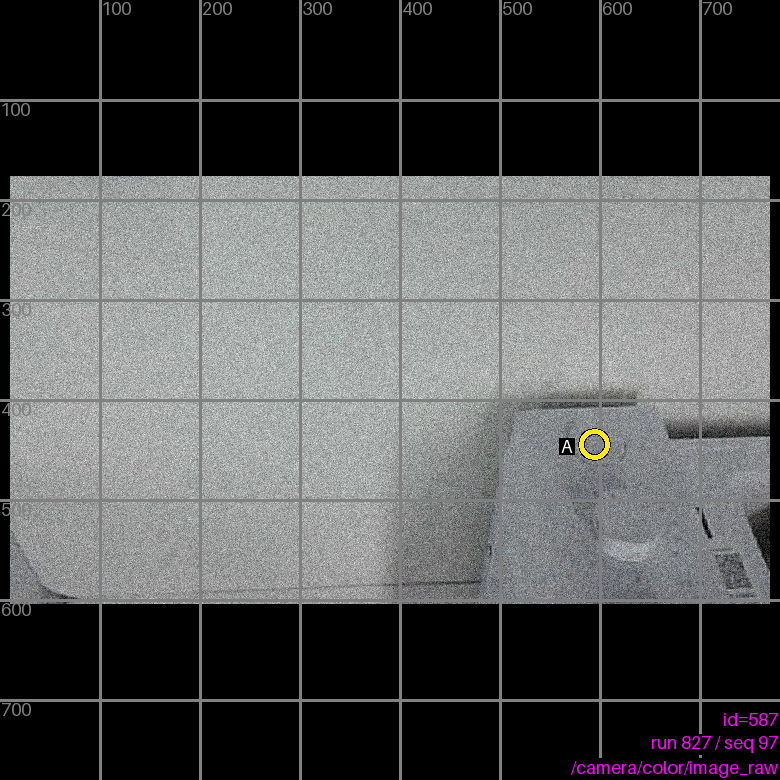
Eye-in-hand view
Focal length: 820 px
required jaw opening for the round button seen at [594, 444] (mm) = 34
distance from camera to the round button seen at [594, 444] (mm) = 491
